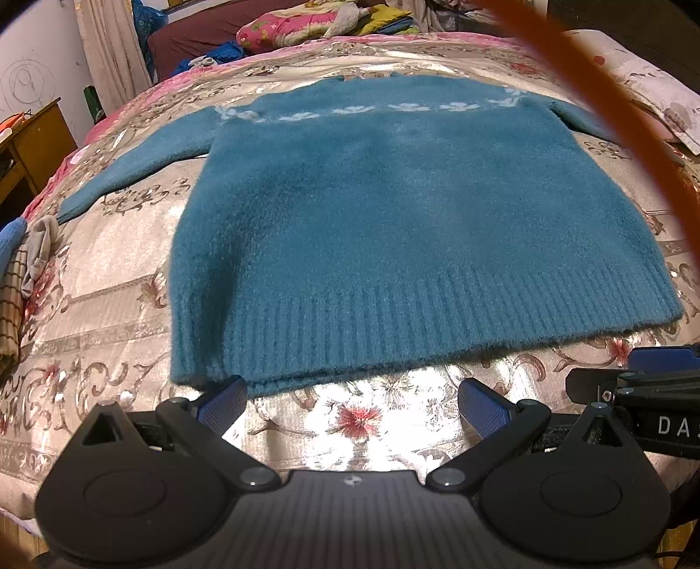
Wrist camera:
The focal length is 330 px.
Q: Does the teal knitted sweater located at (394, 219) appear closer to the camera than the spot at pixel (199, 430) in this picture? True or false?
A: false
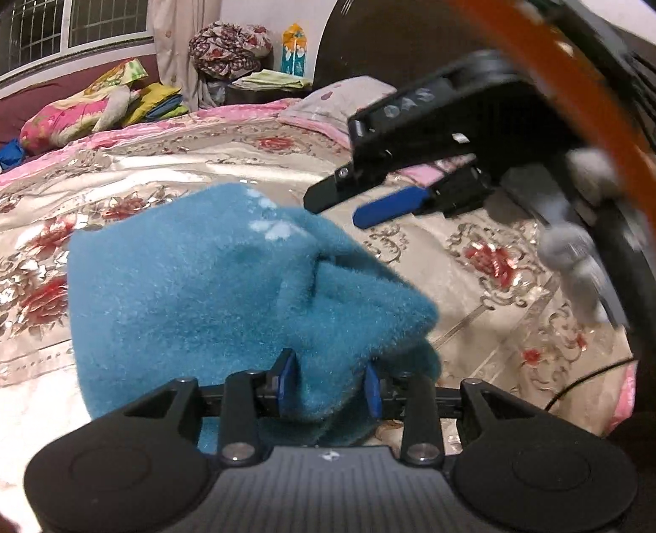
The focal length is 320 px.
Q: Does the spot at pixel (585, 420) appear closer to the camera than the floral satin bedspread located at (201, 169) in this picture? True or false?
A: true
